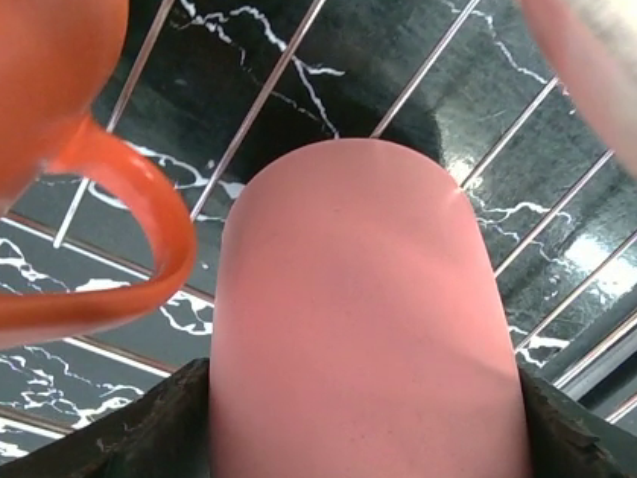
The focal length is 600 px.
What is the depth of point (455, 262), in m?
0.13
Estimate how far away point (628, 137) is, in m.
0.07
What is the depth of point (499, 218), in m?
0.21
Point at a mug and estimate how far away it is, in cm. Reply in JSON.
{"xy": [370, 458], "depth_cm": 9.7}
